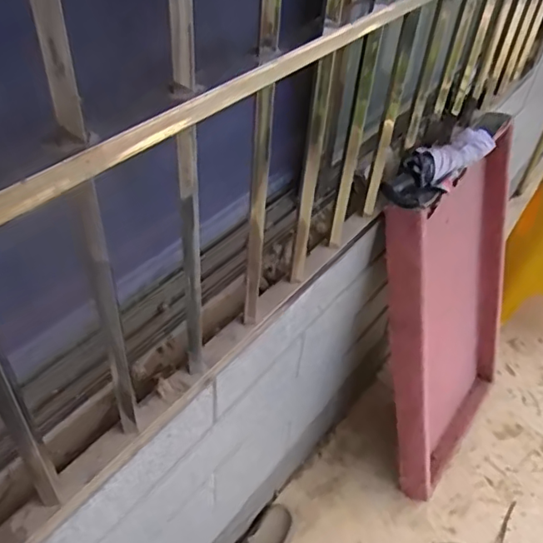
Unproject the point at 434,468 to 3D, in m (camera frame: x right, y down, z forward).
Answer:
(0.468, 0.566, 1.588)

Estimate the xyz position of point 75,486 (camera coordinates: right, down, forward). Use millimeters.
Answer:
(-233, 256, 657)

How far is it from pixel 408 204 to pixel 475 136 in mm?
211

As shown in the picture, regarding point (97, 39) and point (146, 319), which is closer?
point (97, 39)

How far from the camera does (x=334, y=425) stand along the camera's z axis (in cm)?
168.5

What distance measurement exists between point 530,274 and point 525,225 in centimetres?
16.3

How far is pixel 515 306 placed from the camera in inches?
74.50

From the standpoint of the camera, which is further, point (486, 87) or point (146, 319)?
point (486, 87)

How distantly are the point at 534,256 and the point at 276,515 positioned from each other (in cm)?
113.6

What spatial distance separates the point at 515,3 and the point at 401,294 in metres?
0.669

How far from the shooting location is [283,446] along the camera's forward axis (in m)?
1.311

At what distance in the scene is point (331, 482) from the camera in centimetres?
156.7

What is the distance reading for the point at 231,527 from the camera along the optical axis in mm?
1305

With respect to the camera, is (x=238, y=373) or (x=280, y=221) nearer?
(x=238, y=373)

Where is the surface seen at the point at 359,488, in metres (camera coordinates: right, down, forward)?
(0.248, 0.612, 1.561)

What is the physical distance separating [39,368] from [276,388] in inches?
18.27

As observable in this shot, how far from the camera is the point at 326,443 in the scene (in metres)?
1.656

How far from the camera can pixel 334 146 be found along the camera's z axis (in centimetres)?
101.6

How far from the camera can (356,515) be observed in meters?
1.497

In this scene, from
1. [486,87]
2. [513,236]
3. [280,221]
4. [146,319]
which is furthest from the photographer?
[513,236]

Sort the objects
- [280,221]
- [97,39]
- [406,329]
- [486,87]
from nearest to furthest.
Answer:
[97,39]
[280,221]
[406,329]
[486,87]

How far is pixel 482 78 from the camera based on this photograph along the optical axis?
1.287 meters

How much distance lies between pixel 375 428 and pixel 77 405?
1.114 metres
